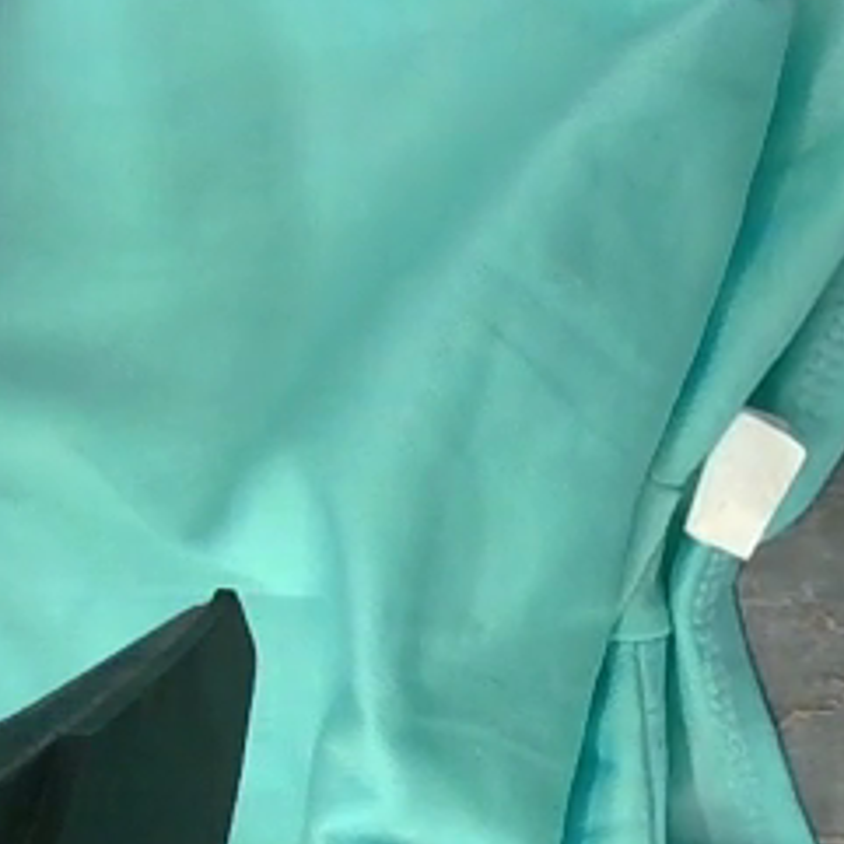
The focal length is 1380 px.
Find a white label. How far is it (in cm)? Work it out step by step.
Position in the image: (747, 481)
Endpoints: (711, 549), (775, 420)
Span in pixels = √((775 - 711)² + (549 - 420)²) = 144 px
Physical span ≈ 2.7 cm
Distance = focal length · physical span / span in pixels = 1380 · 2.7 / 144 = 25.9 cm
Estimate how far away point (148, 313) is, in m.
0.26
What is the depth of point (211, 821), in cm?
13.5
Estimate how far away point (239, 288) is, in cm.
25.8
